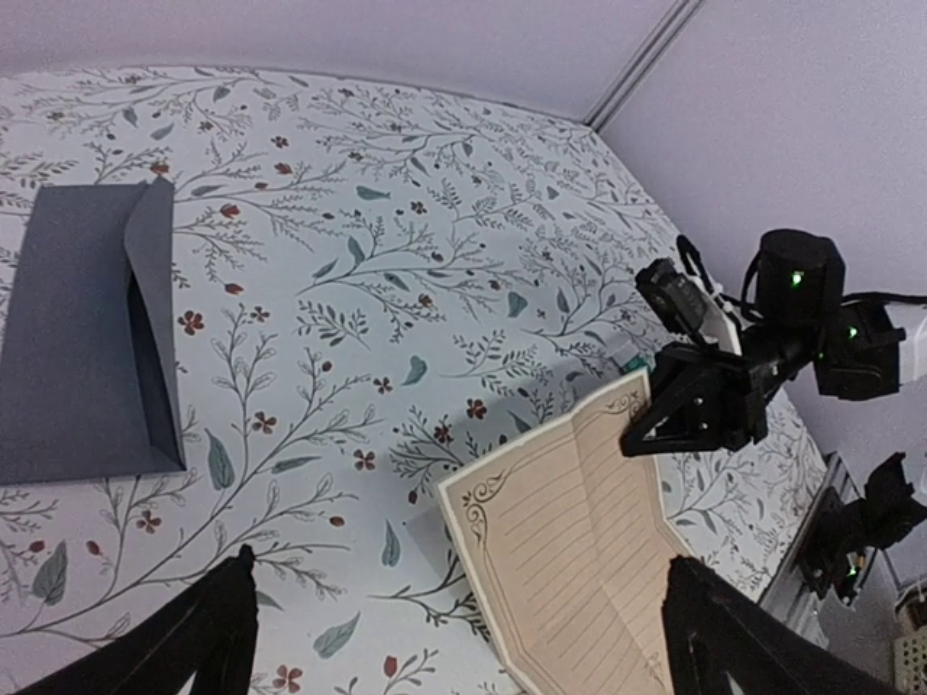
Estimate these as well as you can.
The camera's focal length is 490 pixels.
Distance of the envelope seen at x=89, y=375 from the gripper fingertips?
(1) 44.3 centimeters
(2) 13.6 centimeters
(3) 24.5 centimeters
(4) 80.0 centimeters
3
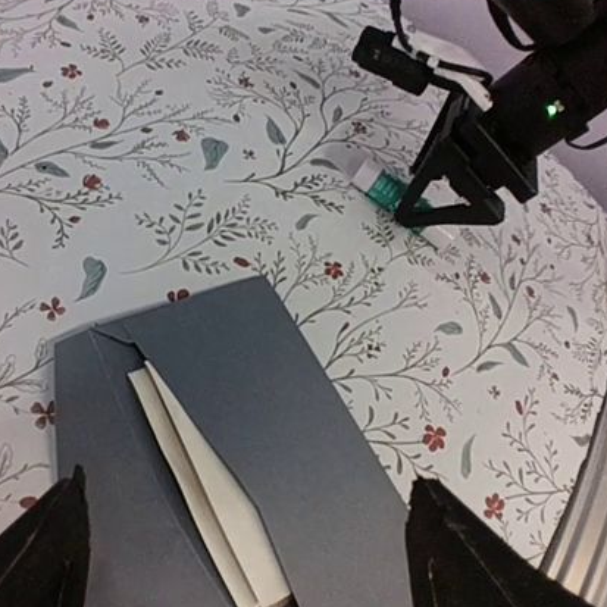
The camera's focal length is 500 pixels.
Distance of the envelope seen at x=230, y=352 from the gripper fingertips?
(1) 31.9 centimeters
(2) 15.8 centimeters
2
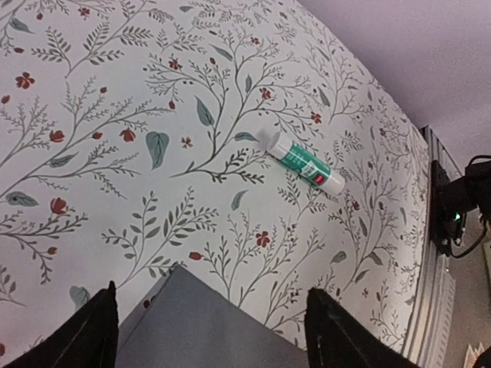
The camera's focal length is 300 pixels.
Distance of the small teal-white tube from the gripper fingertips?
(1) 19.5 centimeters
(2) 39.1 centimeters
1
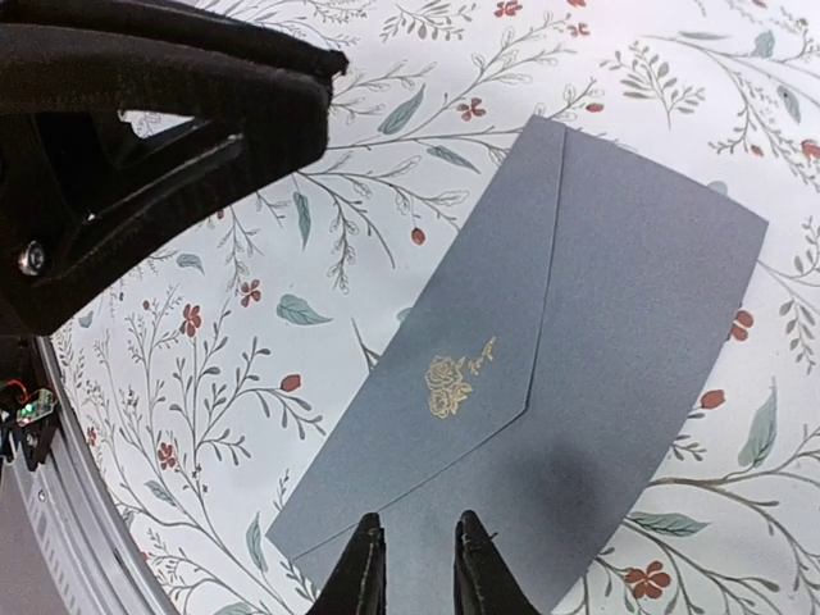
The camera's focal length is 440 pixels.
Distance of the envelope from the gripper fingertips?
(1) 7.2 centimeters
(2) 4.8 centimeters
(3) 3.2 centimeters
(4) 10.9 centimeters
1
